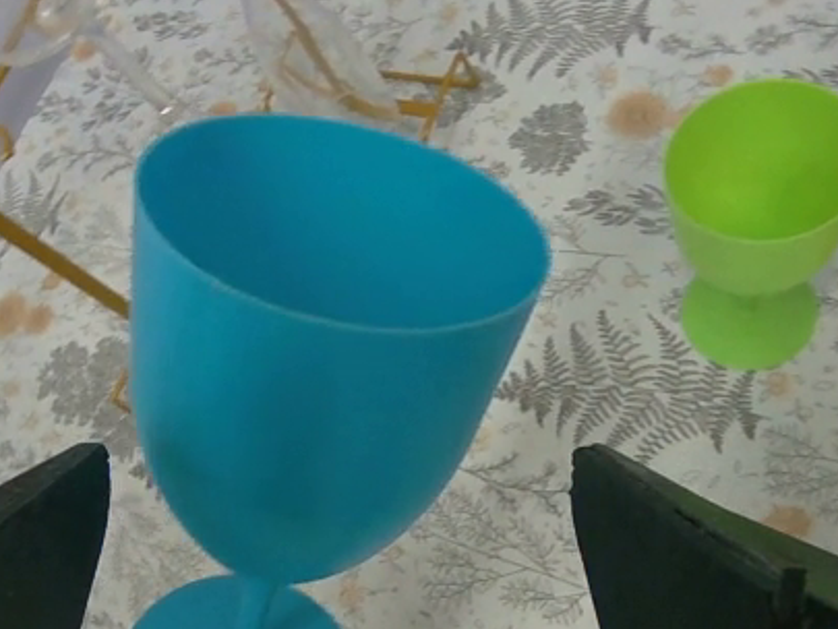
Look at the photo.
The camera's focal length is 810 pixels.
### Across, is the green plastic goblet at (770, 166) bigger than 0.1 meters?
No

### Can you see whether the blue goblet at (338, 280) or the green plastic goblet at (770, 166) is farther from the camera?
The green plastic goblet

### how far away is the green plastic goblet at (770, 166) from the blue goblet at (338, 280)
0.29 meters

